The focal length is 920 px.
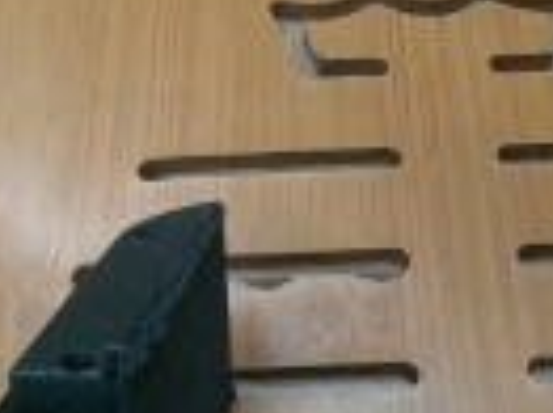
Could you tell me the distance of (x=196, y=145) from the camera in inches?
4.43

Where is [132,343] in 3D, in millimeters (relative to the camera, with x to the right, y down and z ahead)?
(-10, 10, 67)

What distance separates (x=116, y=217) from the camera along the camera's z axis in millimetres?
109

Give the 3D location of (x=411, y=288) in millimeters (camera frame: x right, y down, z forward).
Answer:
(15, 9, 100)

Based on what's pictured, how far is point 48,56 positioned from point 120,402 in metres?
0.072

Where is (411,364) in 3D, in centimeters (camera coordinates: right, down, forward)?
(1.4, 1.7, 9.6)

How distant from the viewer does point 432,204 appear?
105mm

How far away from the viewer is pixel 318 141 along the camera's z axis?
0.364ft

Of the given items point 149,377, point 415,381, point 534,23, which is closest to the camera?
point 149,377

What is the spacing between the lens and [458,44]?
119 millimetres

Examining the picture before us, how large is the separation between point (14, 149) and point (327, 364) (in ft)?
0.155

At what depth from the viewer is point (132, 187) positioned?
11.1 centimetres

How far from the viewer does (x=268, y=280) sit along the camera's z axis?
0.104m

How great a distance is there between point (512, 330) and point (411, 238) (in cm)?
1.6

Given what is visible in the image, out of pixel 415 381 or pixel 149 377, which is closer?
pixel 149 377

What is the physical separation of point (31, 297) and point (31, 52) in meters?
0.036

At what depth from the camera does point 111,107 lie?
11.8 cm

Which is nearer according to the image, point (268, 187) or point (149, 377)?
point (149, 377)

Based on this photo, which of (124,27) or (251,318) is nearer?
(251,318)

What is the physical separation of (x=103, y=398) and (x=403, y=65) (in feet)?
0.226

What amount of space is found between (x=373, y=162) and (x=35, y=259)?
4.1 cm

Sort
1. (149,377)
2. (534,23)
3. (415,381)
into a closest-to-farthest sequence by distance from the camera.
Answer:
(149,377) < (415,381) < (534,23)

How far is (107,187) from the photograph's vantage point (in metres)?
0.111
